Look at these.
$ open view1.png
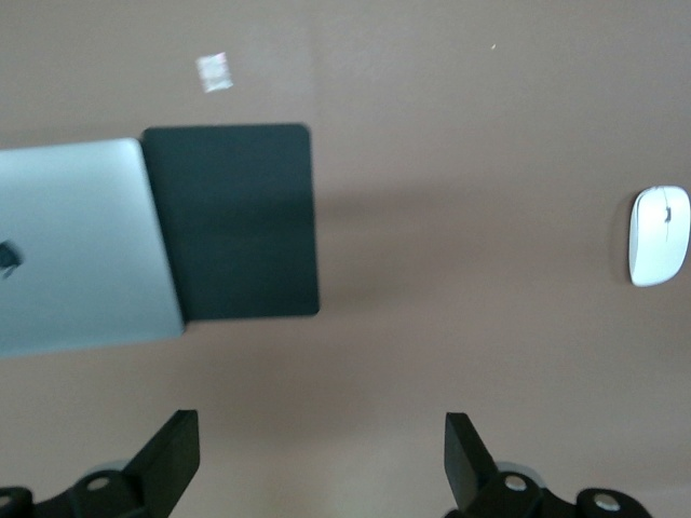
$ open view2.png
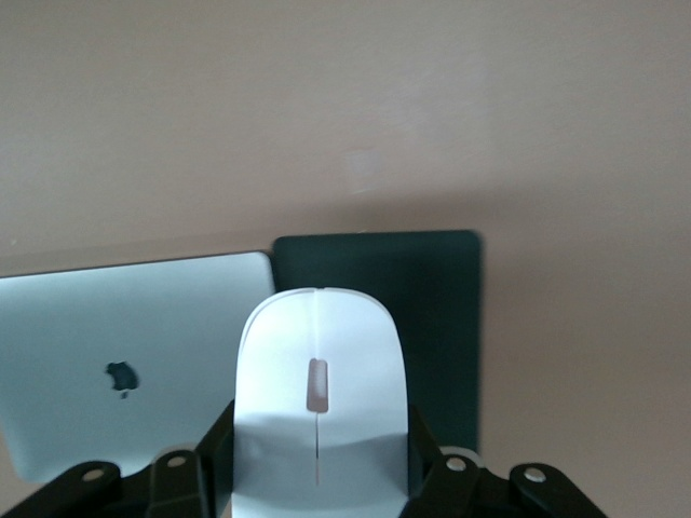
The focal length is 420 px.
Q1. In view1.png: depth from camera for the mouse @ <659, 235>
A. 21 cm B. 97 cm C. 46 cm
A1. C

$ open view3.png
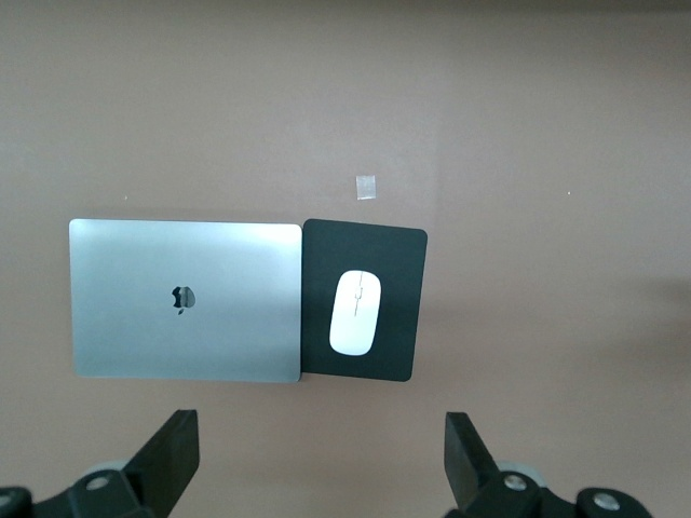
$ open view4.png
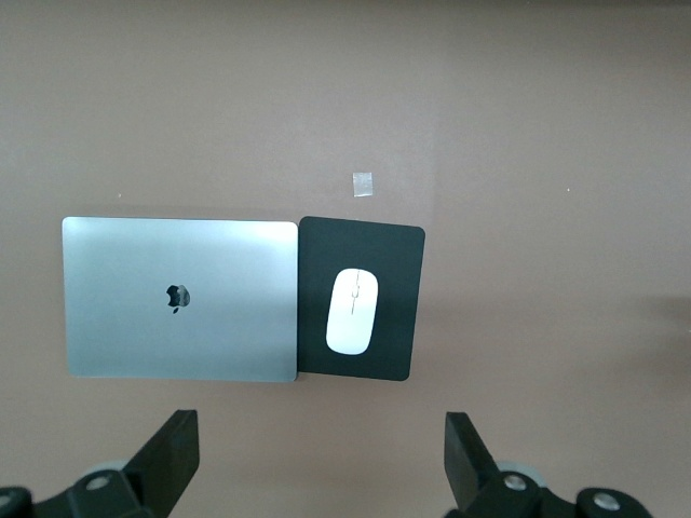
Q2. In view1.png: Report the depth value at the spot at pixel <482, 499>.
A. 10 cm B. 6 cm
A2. A

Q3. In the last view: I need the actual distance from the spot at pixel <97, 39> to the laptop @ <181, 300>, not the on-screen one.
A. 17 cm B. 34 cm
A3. B

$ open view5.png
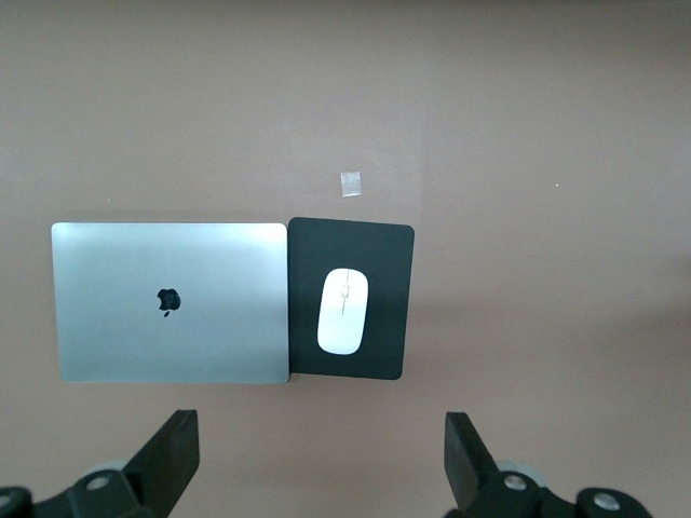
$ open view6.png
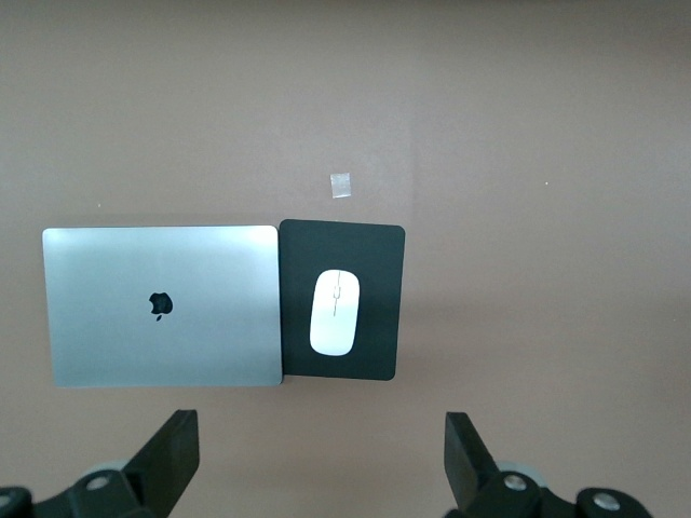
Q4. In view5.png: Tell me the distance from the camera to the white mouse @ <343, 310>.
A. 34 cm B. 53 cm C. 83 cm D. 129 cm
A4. B

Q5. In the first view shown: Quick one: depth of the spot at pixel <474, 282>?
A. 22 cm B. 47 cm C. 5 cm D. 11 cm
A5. B

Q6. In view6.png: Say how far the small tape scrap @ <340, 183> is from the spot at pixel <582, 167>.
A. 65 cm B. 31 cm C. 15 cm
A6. B

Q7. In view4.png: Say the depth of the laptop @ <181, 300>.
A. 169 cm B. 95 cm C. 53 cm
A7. C

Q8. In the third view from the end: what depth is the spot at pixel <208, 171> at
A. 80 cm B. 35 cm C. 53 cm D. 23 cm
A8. C

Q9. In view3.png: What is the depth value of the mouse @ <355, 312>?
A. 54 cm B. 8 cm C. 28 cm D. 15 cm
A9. A

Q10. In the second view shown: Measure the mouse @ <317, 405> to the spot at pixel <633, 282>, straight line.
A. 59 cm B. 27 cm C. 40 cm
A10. B

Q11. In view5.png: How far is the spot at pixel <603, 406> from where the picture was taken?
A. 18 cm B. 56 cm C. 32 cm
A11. B

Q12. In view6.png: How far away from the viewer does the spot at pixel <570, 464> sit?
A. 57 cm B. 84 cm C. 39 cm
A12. A

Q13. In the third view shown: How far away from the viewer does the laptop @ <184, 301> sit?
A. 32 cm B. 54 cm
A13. B

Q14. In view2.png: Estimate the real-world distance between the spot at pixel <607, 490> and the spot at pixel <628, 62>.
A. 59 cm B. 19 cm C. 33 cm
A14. C

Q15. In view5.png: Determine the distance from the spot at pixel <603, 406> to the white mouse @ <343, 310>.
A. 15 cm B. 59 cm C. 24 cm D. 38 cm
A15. D

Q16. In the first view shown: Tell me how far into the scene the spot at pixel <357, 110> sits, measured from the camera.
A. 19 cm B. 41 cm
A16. B

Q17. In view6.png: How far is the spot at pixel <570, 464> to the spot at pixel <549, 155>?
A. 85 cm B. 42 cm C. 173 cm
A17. B

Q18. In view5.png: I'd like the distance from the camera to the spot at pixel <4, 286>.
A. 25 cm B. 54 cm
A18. B

